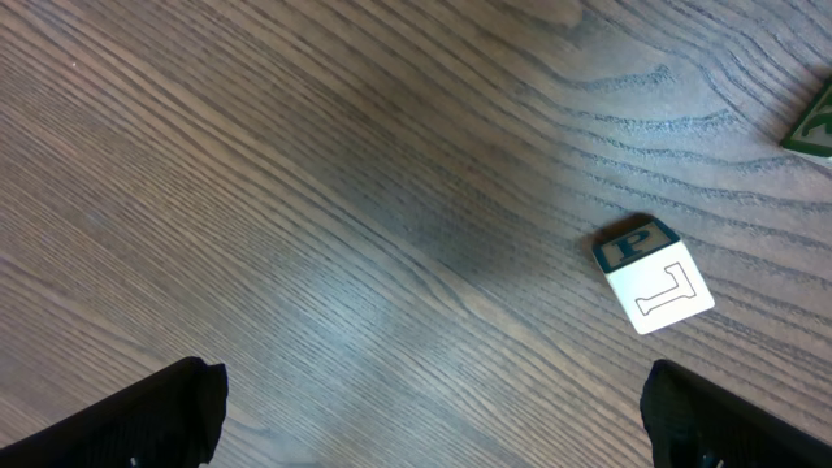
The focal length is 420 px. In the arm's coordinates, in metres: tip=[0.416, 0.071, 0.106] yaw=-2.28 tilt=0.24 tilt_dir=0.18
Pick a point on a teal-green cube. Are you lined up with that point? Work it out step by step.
Teal-green cube: pixel (807, 142)
Going straight down, the gripper lands at: (459, 236)
Offset right in the picture ≈ 0.121 m
Offset up in the picture ≈ 0.049 m
Picture right, in the arm's axes = (cos(yaw), sin(yaw)) = (cos(-2.28), sin(-2.28)) = (-0.651, -0.759)
Picture up, in the arm's axes = (-sin(yaw), cos(yaw)) = (0.759, -0.651)
Move = offset right * picture right + offset up * picture up = 0.121 * (-0.651, -0.759) + 0.049 * (0.759, -0.651) = (-0.042, -0.124) m
Goal = tip + move = (0.416, 0.071) + (-0.042, -0.124) = (0.374, -0.053) m
Length of the move = sqrt((-0.042)^2 + (-0.124)^2) = 0.131 m
Lined up (within 0.02 m)? 0.131 >= 0.02, so no
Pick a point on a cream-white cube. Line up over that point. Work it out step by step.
Cream-white cube: pixel (654, 277)
Going straight down, the gripper lands at: (459, 236)
Offset right in the picture ≈ 0.077 m
Offset up in the picture ≈ 0.000 m
Picture right, in the arm's axes = (cos(yaw), sin(yaw)) = (cos(-2.28), sin(-2.28)) = (-0.651, -0.759)
Picture up, in the arm's axes = (-sin(yaw), cos(yaw)) = (0.759, -0.651)
Move = offset right * picture right + offset up * picture up = 0.077 * (-0.651, -0.759) + 0.000 * (0.759, -0.651) = (-0.050, -0.058) m
Goal = tip + move = (0.416, 0.071) + (-0.050, -0.058) = (0.366, 0.013) m
Length of the move = sqrt((-0.050)^2 + (-0.058)^2) = 0.077 m
Lined up before moving (within 0.02 m)? 0.077 >= 0.02, so no
